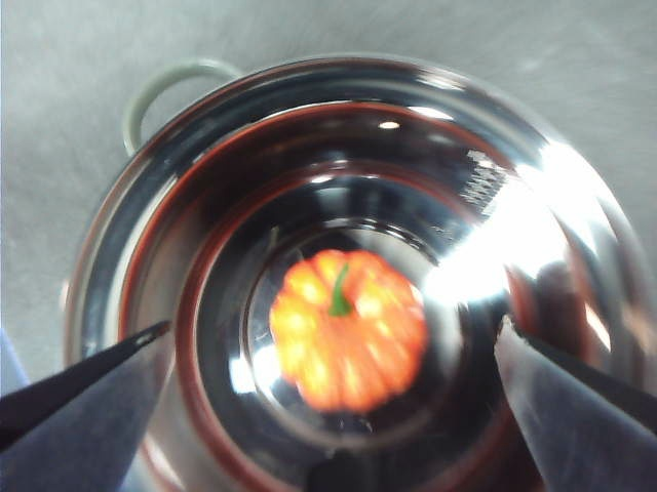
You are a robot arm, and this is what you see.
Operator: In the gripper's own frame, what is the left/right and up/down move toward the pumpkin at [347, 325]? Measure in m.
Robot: 0.005 m right and 0.040 m down
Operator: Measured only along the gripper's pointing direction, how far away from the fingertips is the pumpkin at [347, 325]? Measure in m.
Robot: Roughly 0.071 m
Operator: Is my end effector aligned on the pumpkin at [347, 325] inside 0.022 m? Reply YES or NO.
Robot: NO
